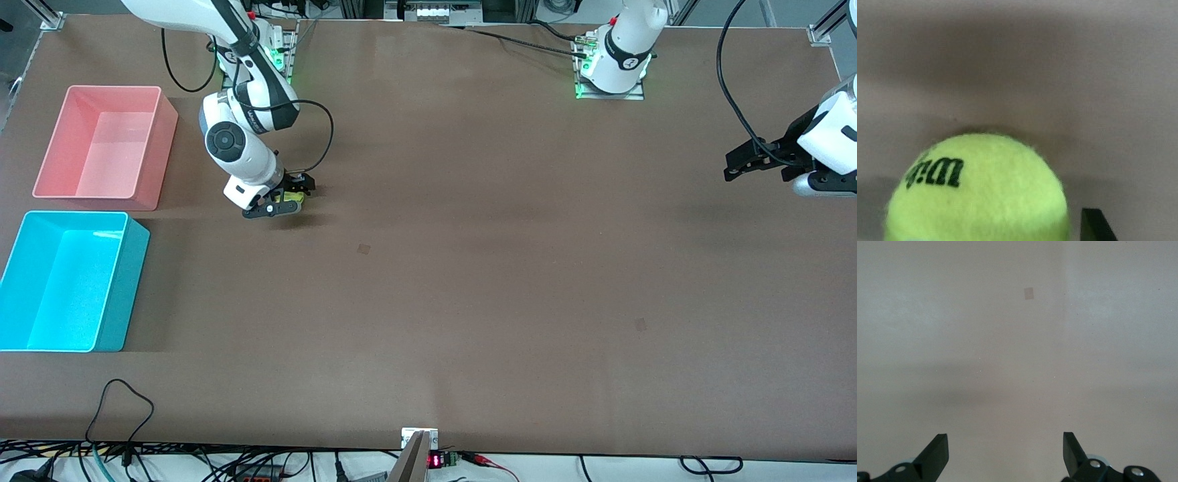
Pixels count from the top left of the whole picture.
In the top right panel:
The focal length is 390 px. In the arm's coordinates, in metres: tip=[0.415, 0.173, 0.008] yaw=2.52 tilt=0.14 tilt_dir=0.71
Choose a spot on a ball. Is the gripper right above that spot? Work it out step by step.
Ball: at (976, 220)
Going straight down, the gripper lands at: (971, 217)
Gap right in the picture ≈ 0.006 m
Gap up in the picture ≈ 0.028 m
Picture right, in the arm's axes = (cos(yaw), sin(yaw)) = (cos(2.52), sin(2.52)) = (-0.813, 0.582)
Picture up, in the arm's axes = (-sin(yaw), cos(yaw)) = (-0.582, -0.813)
Move = gap right × picture right + gap up × picture up = 0.006 × (-0.813, 0.582) + 0.028 × (-0.582, -0.813) = (-0.021, -0.019) m
Goal = tip + move = (0.415, 0.173) + (-0.021, -0.019) = (0.394, 0.154) m
Distance to move = √((-0.021)² + (-0.019)²) = 0.028 m
Lined up (within 0.02 m)? 0.028 ≥ 0.02, so no
